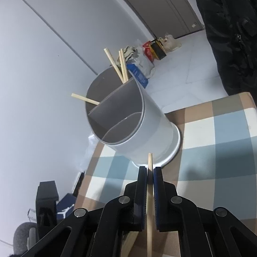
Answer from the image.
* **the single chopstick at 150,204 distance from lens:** 11.6 centimetres.
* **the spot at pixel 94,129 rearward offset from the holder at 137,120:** 3.6 centimetres.
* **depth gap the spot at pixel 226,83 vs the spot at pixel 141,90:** 11.6 centimetres.
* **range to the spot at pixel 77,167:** 112.0 centimetres.
